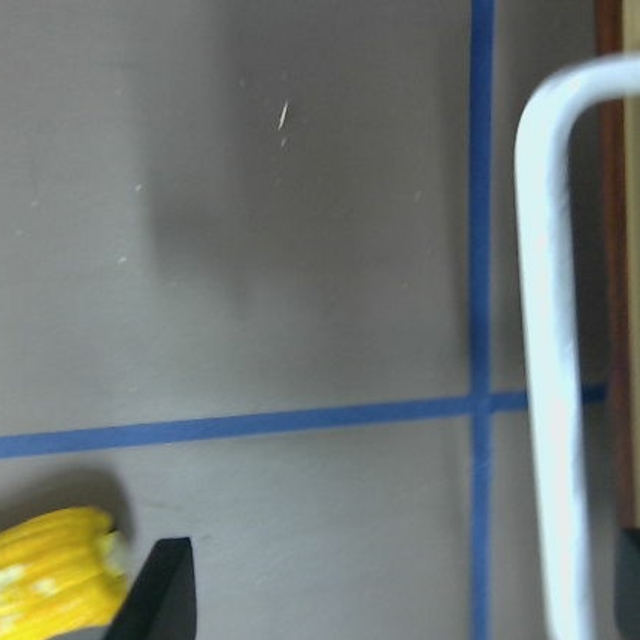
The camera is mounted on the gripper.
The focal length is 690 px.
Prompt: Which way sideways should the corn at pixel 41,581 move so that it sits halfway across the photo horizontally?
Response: right

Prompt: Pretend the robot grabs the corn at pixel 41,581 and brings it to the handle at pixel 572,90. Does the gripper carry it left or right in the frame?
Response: right

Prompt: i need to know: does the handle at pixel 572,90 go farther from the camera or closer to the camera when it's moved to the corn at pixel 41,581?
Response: farther

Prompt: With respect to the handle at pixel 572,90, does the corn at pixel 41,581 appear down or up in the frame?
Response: down

